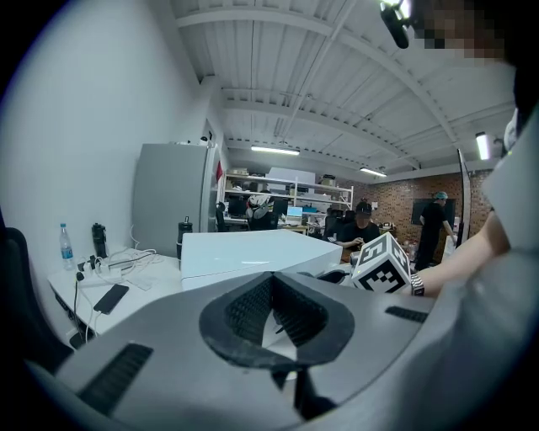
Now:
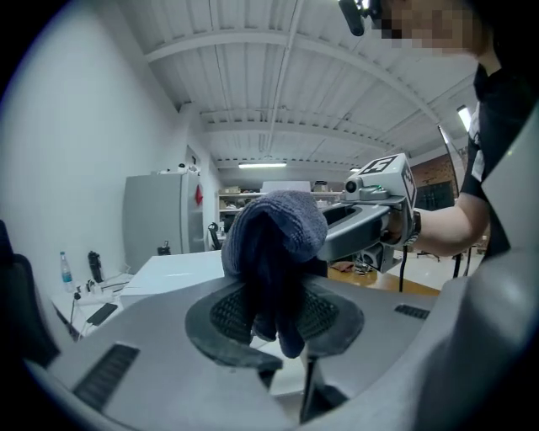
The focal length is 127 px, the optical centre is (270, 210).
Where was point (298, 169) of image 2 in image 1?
[309, 160]
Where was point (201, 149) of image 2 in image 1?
[218, 125]
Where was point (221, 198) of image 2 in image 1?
[228, 178]
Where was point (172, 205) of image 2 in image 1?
[193, 179]
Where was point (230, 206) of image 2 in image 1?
[236, 187]
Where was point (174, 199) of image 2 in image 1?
[197, 173]
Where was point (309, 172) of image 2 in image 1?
[319, 164]
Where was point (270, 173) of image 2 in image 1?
[280, 160]
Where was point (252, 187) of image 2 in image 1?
[259, 171]
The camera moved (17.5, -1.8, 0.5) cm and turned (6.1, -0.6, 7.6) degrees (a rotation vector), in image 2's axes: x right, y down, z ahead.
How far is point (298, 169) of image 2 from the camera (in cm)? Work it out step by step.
In image 1: (309, 160)
Lens distortion: small
With the camera's turn undone = (309, 160) rotated by (-6.1, 0.6, -7.6) degrees = (303, 170)
Disparity in x = 303 − 298 = 5 px, too small to triangulate
Depth by eye ≈ 403.3 cm
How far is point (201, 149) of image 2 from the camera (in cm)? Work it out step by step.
In image 1: (218, 125)
Lens distortion: too large to triangulate
Depth by eye ≈ 189.1 cm
